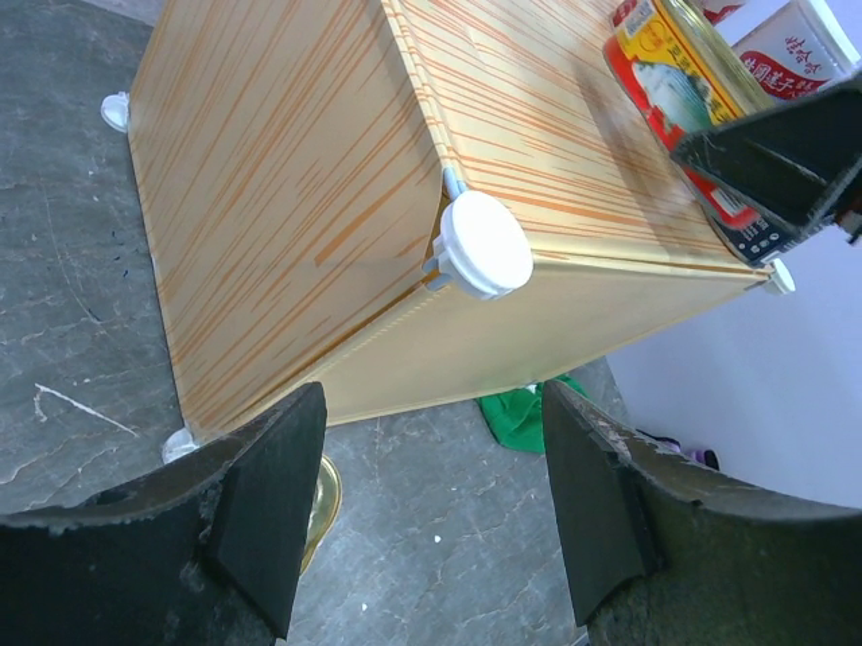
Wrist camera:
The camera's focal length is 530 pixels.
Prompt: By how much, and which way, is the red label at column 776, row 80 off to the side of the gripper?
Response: Right by 10 in

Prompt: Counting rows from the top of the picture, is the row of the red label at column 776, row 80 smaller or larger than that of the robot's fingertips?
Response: Smaller

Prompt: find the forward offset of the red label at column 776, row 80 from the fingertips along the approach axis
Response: 11 in

